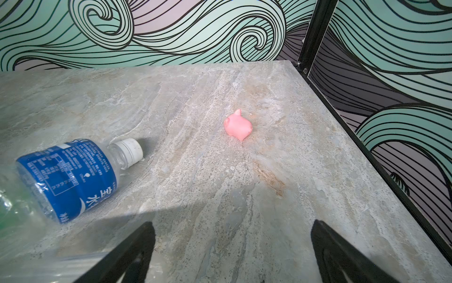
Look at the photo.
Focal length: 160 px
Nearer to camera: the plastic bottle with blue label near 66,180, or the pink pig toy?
The plastic bottle with blue label, I think.
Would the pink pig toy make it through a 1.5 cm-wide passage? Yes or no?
no
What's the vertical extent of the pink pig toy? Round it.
It's 3 cm tall.
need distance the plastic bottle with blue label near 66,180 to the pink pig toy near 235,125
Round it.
~18 cm
